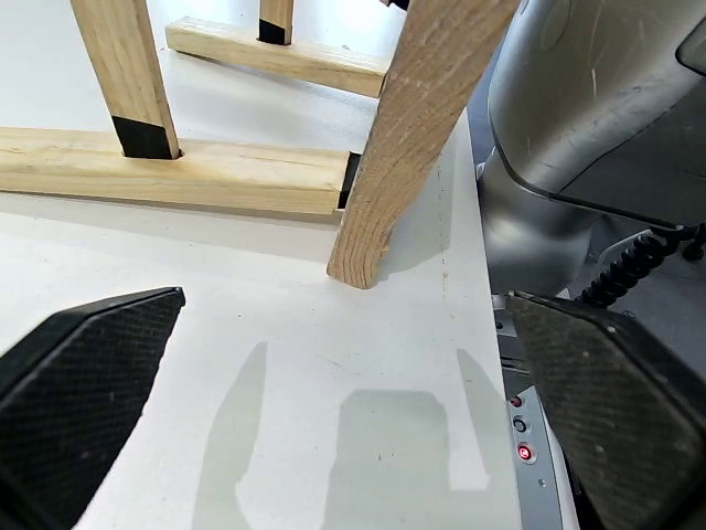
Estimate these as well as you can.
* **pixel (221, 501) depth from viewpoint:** 11 cm
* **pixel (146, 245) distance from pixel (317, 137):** 15 cm
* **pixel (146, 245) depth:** 17 cm
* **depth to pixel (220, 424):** 13 cm
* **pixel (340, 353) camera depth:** 15 cm
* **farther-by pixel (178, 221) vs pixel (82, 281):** 3 cm
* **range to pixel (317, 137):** 26 cm
